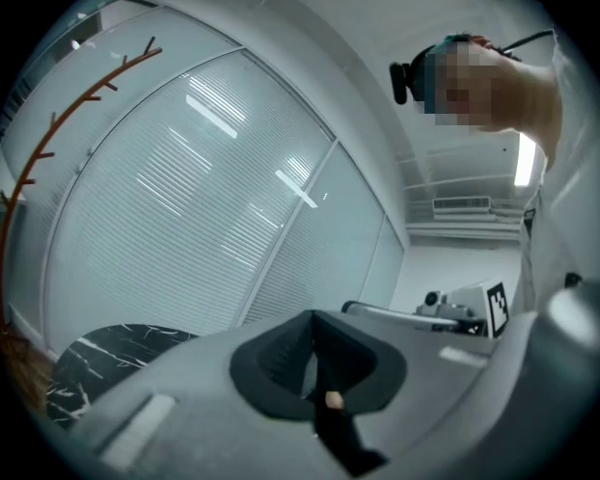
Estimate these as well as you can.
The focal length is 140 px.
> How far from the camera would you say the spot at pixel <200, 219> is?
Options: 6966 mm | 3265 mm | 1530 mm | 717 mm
717 mm
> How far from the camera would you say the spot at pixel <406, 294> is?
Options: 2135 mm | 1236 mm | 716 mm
2135 mm
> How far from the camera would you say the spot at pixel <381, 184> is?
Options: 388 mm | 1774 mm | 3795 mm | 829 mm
1774 mm
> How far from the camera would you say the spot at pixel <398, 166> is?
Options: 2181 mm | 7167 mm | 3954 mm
2181 mm
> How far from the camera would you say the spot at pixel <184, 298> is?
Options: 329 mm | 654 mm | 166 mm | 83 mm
654 mm
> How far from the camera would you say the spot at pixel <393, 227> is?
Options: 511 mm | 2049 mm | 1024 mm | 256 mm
2049 mm
